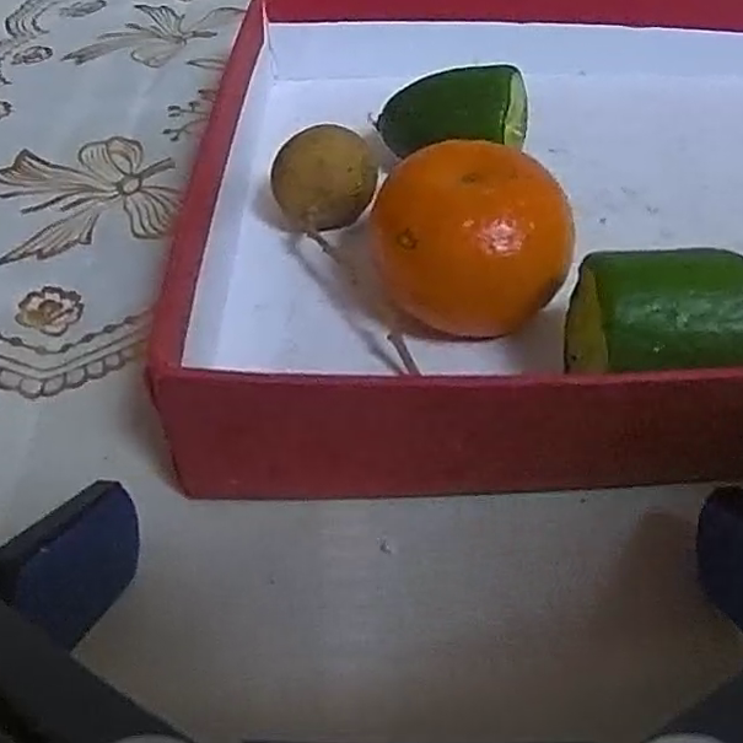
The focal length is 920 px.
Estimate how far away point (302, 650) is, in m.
0.139
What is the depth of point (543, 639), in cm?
14.1
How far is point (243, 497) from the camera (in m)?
0.164
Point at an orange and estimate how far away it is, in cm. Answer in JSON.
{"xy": [469, 220], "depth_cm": 18.5}
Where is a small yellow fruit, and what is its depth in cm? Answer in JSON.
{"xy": [319, 181], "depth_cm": 22.3}
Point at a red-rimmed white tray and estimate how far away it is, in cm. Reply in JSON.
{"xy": [694, 114], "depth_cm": 28.7}
